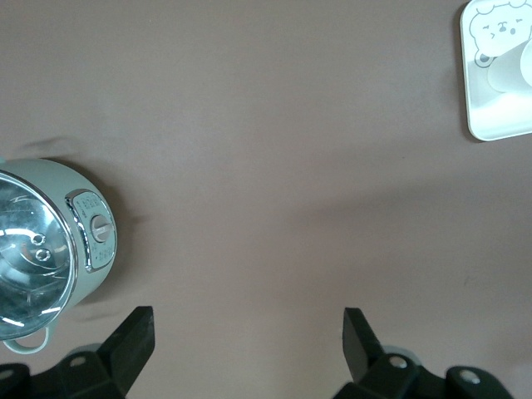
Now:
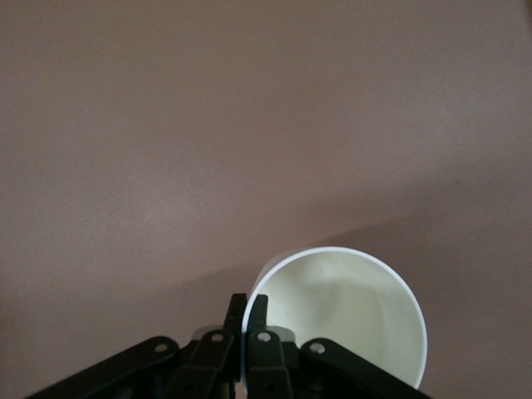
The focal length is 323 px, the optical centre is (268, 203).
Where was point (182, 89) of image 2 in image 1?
[258, 93]
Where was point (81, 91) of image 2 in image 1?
[200, 89]
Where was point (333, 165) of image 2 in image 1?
[338, 143]
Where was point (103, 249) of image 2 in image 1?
[210, 180]
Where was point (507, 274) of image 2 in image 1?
[420, 206]
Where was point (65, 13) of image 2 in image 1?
[192, 41]
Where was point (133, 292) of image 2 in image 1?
[226, 203]
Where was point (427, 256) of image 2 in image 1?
[381, 194]
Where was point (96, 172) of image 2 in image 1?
[207, 137]
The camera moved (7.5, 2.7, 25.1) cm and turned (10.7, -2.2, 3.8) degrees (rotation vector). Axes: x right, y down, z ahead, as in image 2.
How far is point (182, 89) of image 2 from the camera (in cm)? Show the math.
In image 1: (258, 93)
Lens distortion: small
Corrected for the turn = (258, 93) rotated by (-10.7, 2.2, -3.8) degrees = (266, 157)
Parallax in x = 266 - 182 = 84 px
Pixels from centre = 266 - 268 = -2 px
Depth = (focal length * move right - pixels from centre * move ahead) / parallax = (323 * 7.5 - (-2) * 25.1) / 84 = (2422.5 - (-50.2)) / 84 = 2472.7 / 84 = 29.4 cm
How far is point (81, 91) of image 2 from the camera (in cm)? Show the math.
In image 1: (200, 89)
Lens distortion: small
Corrected for the turn = (200, 89) rotated by (-10.7, 2.2, -3.8) degrees = (211, 158)
Parallax in x = 211 - 81 = 130 px
Pixels from centre = 211 - 268 = -57 px
Depth = (focal length * move right - pixels from centre * move ahead) / parallax = (323 * 7.5 - (-57) * 25.1) / 130 = (2422.5 - (-1430.7)) / 130 = 3853.2 / 130 = 29.6 cm
